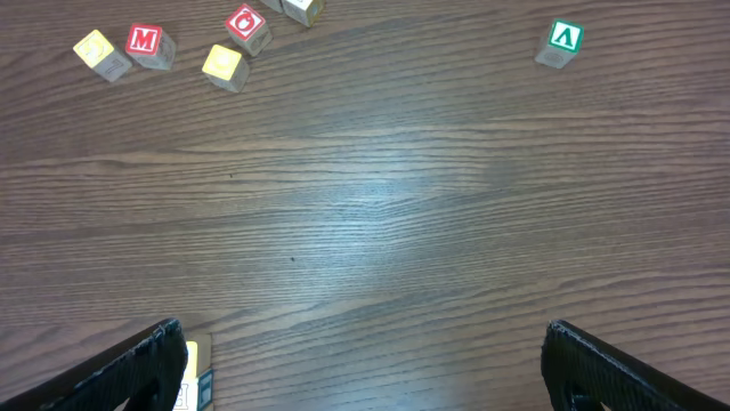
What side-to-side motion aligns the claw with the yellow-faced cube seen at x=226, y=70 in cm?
left: 13.0 centimeters
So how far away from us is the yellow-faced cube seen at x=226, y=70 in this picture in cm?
35.0 centimeters
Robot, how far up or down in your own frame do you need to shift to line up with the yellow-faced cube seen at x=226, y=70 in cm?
up: 4.1 centimeters
